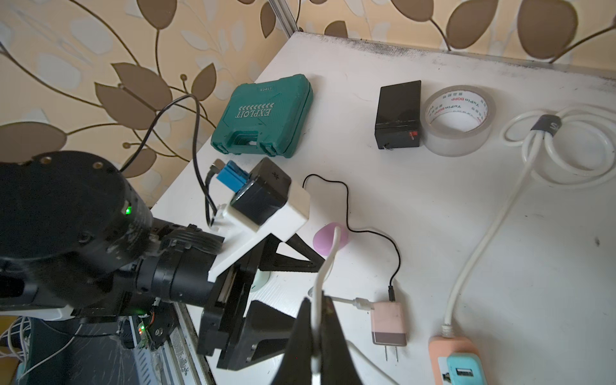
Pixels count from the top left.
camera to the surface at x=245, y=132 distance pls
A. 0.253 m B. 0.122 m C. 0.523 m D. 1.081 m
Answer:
C.
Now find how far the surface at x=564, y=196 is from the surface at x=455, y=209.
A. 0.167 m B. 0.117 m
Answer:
B.
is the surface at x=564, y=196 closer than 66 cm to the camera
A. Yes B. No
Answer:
A.
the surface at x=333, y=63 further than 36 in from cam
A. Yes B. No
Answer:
B.
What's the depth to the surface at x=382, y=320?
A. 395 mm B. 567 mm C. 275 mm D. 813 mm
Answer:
C.
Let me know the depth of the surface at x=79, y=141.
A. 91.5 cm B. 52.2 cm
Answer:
B.
